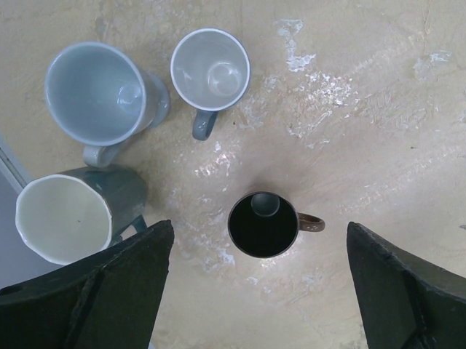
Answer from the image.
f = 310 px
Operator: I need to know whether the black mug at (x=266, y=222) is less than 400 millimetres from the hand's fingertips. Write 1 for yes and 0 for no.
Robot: 1
